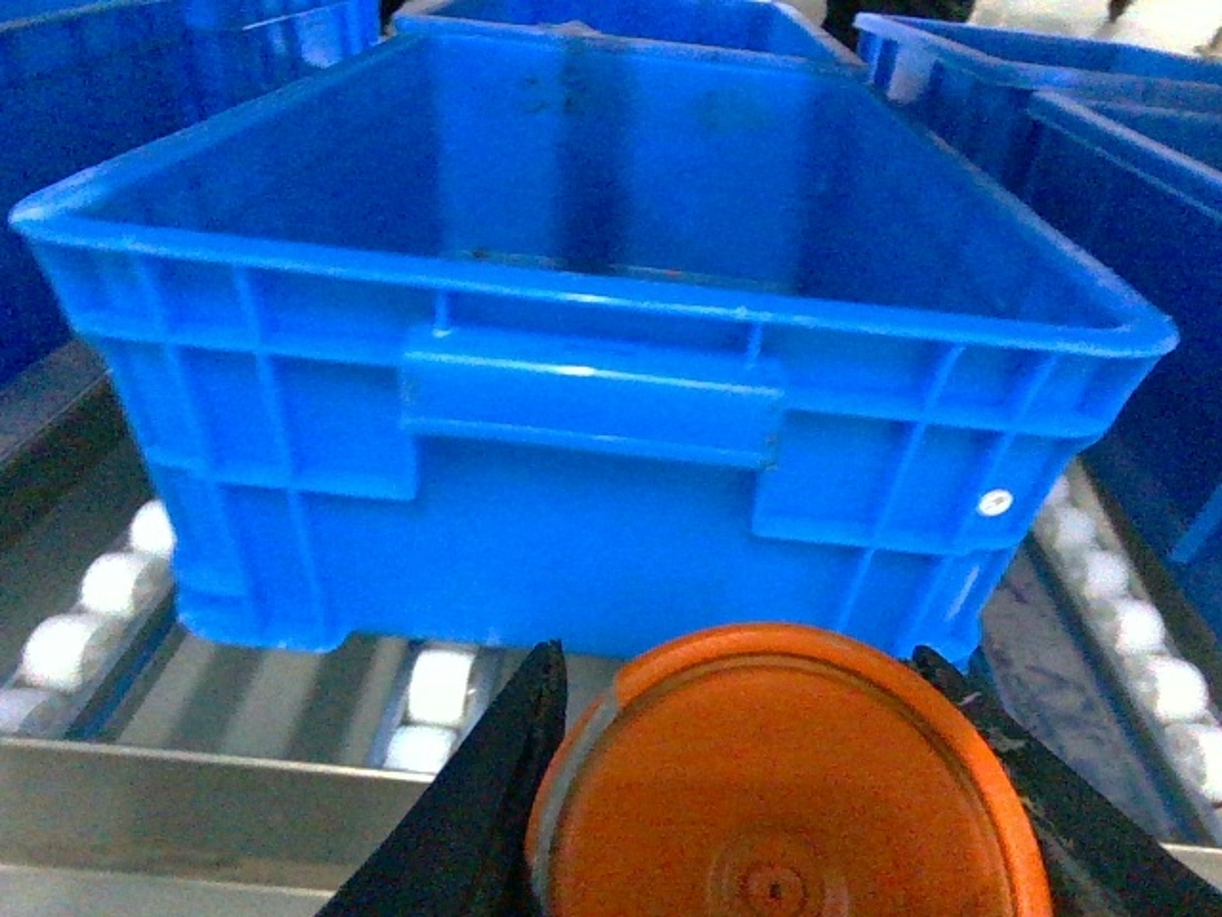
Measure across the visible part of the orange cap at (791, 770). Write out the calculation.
Actual size ~ 4.0 cm
Edge pixels: (548, 770), (1003, 770)
Apparent size = 1003 - 548 = 455 px
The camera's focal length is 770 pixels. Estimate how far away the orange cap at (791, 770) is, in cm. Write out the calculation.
Distance = focal length * actual size / apparent size = 770 * 4.0 / 455 = 6.8 cm
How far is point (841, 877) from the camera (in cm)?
6.3
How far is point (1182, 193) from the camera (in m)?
0.393
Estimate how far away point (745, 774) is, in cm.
6.6
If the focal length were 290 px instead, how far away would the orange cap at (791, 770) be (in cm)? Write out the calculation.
Distance = focal length * actual size / apparent size = 290 * 4.0 / 455 = 2.5 cm
